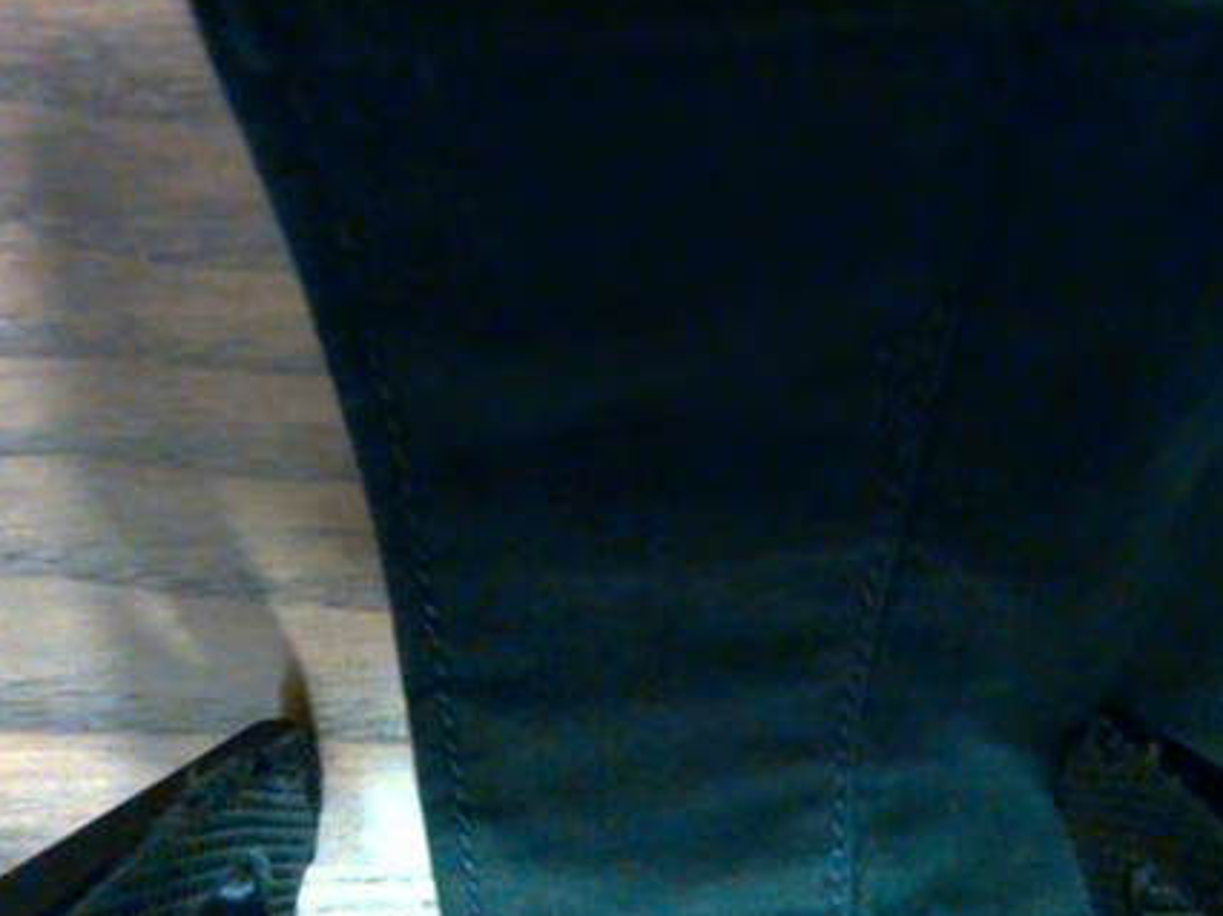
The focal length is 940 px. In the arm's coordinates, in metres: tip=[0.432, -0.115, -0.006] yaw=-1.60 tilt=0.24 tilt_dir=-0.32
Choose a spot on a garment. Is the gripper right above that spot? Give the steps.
Garment: at (957, 317)
Going straight down, the gripper lands at: (682, 765)
Error right in the image ≈ 0.026 m
Error up in the image ≈ 0.046 m
Image right, in the arm's axes = (cos(yaw), sin(yaw)) = (cos(-1.60), sin(-1.60)) = (-0.029, -1.000)
Image up, in the arm's axes = (-sin(yaw), cos(yaw)) = (1.000, -0.029)
Move = error right · image right + error up · image up = 0.026 · (-0.029, -1.000) + 0.046 · (1.000, -0.029) = (0.045, -0.027) m
New position = tip + move = (0.432, -0.115) + (0.045, -0.027) = (0.477, -0.142) m
Length of the move = √(0.045² + (-0.027)²) = 0.052 m
Lined up (within 0.02 m)? 0.052 ≥ 0.02, so no
